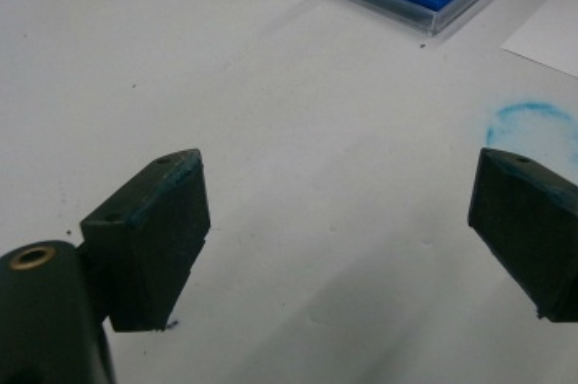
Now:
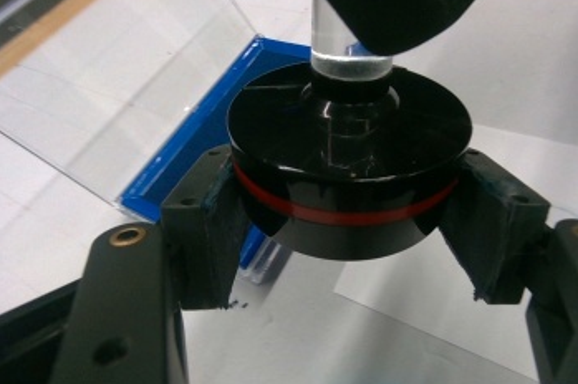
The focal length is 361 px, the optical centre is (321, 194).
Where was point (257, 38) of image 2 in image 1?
out of view
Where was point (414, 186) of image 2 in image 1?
moved
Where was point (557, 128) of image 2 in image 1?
out of view
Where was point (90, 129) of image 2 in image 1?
out of view
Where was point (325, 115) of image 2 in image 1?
out of view
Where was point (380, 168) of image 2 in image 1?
moved
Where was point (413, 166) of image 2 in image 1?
moved
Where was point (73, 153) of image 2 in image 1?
out of view
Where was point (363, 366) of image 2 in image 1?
[520, 90]
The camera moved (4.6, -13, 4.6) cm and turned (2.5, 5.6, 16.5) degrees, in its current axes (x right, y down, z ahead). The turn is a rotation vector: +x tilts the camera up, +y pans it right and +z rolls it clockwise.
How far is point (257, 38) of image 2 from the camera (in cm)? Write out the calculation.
In image 1: out of view, so can't triangulate
Depth ~ 22.8 cm
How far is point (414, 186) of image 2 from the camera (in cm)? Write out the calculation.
In image 1: it moved, so can't triangulate
Depth ~ 6.8 cm
